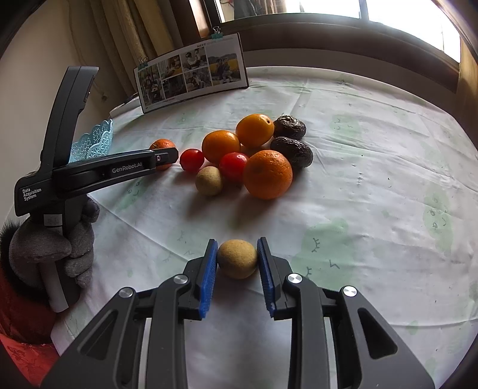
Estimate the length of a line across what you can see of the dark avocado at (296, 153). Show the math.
Actual size: about 3.7 cm
Endpoints: (277, 137), (310, 165)
Apparent size = sqrt((310 - 277)^2 + (165 - 137)^2) = 43 px
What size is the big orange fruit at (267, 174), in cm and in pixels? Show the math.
Actual size: about 3.8 cm
Endpoints: (267, 150), (267, 199)
Apparent size = 199 - 150 = 49 px
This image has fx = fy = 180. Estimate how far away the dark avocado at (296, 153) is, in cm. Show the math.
Distance from the camera = focal length * actual size / apparent size = 180 * 3.7 / 43 = 15.5 cm
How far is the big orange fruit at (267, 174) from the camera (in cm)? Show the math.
Distance from the camera = focal length * actual size / apparent size = 180 * 3.8 / 49 = 14.0 cm
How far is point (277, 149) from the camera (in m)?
0.153
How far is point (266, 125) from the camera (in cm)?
17.9
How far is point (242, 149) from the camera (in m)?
0.205
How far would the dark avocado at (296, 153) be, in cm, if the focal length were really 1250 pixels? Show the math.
Distance from the camera = focal length * actual size / apparent size = 1250 * 3.7 / 43 = 107.6 cm
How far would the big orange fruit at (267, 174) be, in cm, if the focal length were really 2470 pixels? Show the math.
Distance from the camera = focal length * actual size / apparent size = 2470 * 3.8 / 49 = 191.6 cm
